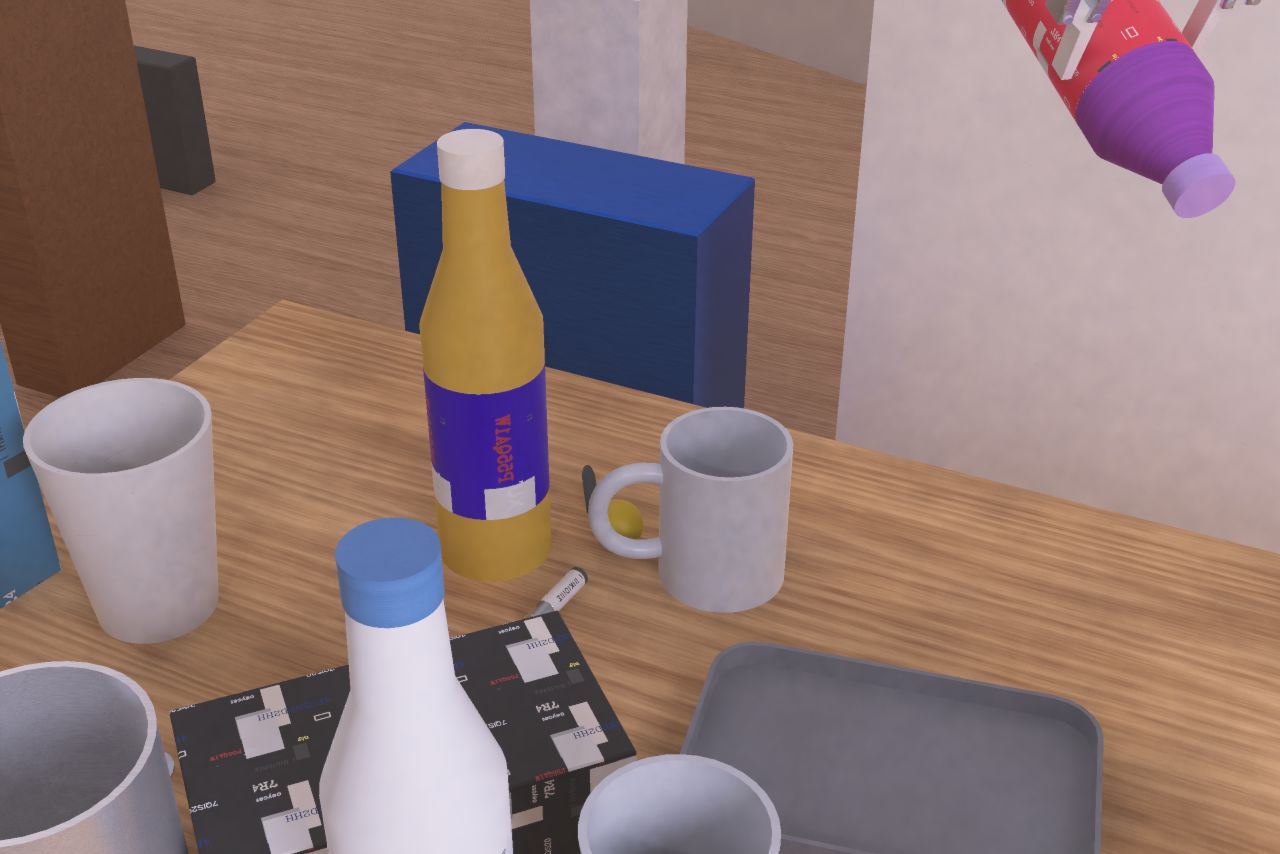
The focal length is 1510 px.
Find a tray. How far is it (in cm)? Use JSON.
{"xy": [901, 755], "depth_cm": 67.8}
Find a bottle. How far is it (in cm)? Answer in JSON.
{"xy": [407, 712], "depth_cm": 44.8}
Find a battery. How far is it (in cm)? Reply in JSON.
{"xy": [560, 593], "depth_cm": 76.1}
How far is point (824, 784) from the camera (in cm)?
66.3
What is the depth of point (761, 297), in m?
3.03
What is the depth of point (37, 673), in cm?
56.7
